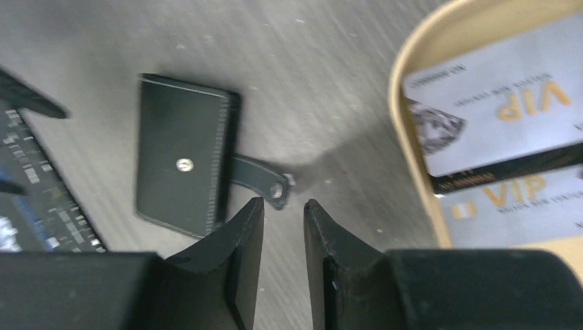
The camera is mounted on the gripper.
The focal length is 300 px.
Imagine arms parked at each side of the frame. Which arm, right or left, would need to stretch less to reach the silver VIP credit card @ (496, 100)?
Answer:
right
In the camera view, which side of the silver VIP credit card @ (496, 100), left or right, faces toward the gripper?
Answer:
left
